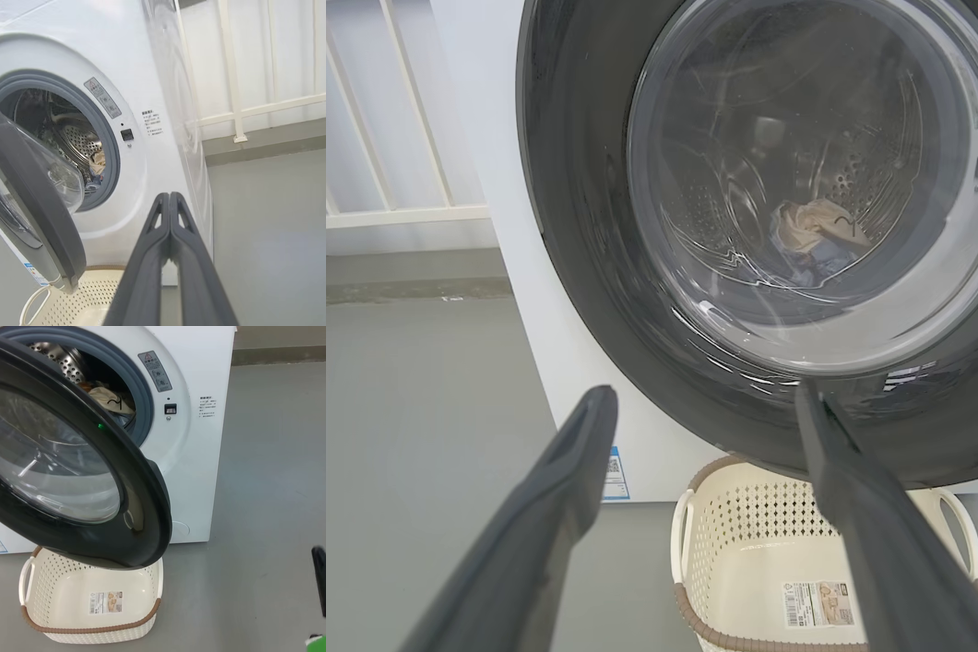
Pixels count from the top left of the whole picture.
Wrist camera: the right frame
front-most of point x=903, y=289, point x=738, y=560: point x=903, y=289
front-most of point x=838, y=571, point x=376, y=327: point x=838, y=571
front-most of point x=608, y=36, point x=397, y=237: point x=608, y=36
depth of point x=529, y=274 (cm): 47.6
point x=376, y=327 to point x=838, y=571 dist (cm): 118.2
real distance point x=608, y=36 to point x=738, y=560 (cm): 58.2
